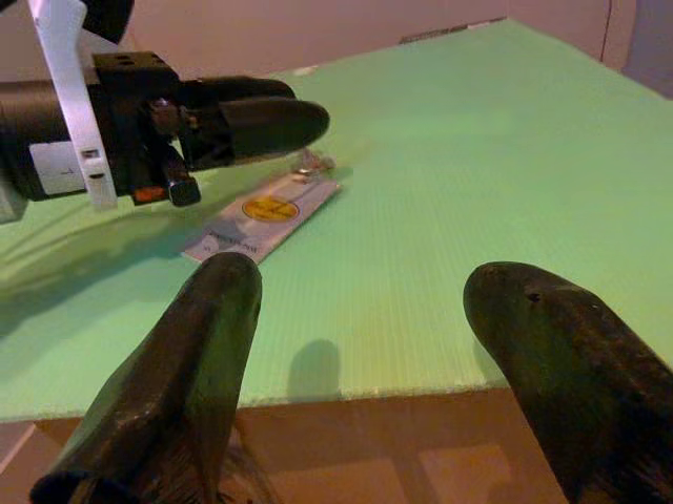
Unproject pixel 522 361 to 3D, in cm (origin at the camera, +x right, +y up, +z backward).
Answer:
(3.7, -2.2, -8.3)

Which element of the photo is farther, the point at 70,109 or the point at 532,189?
the point at 532,189

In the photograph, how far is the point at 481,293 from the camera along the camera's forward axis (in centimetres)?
9.8

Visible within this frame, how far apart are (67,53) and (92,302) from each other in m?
0.112

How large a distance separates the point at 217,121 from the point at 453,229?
0.119 metres

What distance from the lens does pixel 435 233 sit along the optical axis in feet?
0.651

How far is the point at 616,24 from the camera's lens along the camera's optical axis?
0.719 meters

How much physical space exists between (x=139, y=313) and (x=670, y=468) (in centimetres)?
19.0

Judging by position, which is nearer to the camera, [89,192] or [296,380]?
[296,380]

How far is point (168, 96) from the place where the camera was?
188 mm

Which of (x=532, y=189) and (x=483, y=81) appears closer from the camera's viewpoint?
(x=532, y=189)

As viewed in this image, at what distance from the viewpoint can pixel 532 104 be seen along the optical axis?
0.945 ft

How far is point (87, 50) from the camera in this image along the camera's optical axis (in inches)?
6.87

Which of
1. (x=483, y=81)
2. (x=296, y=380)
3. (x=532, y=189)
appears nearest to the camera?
(x=296, y=380)

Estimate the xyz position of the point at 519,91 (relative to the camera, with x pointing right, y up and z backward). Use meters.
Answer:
(0.135, 0.115, -0.309)

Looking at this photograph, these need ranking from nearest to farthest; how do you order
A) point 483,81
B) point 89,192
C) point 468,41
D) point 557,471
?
point 557,471 < point 89,192 < point 483,81 < point 468,41

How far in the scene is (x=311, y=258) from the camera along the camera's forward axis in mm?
202

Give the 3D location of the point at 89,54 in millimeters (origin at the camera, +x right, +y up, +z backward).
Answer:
(-102, 82, -178)

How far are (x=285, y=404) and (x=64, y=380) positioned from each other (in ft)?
0.309

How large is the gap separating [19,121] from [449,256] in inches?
7.04

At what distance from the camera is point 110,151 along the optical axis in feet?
0.590

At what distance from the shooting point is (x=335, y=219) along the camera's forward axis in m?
0.224

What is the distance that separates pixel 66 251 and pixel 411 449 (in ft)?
0.785
